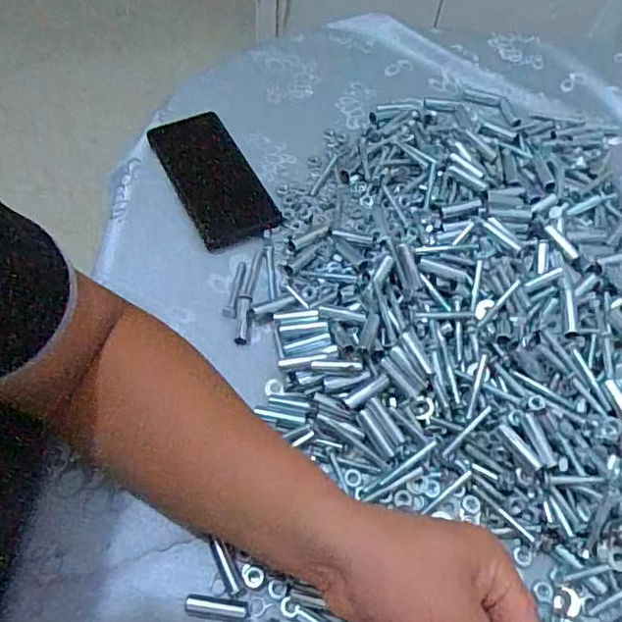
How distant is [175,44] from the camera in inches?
52.93

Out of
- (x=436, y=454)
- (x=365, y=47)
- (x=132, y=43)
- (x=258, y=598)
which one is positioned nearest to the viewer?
(x=258, y=598)

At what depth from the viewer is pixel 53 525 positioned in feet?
1.262

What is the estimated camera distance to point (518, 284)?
46.6cm

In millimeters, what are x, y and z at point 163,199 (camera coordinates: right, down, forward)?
(-140, -106, 544)

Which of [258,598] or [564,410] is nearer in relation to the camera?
[258,598]

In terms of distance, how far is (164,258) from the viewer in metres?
0.511

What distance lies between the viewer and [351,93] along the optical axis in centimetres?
63.3

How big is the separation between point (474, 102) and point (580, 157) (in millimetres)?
131

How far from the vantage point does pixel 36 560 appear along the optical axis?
37.5cm

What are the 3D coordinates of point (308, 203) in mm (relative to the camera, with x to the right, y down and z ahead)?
(-2, -102, 543)

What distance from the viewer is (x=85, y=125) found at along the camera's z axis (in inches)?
53.17

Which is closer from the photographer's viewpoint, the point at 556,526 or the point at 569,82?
the point at 556,526

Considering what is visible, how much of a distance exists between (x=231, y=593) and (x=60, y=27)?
1301 mm

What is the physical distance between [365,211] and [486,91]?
0.240 metres

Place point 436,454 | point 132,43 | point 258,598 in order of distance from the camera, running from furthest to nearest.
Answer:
1. point 132,43
2. point 436,454
3. point 258,598

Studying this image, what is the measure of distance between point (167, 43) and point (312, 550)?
1308mm

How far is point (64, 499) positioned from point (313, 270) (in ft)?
0.854

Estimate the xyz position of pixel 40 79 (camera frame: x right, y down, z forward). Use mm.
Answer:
(-632, -540, 1339)

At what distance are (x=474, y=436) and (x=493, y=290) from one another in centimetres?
12.4

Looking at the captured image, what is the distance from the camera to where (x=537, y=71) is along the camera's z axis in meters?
0.690

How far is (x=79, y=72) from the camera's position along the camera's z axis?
53.90 inches
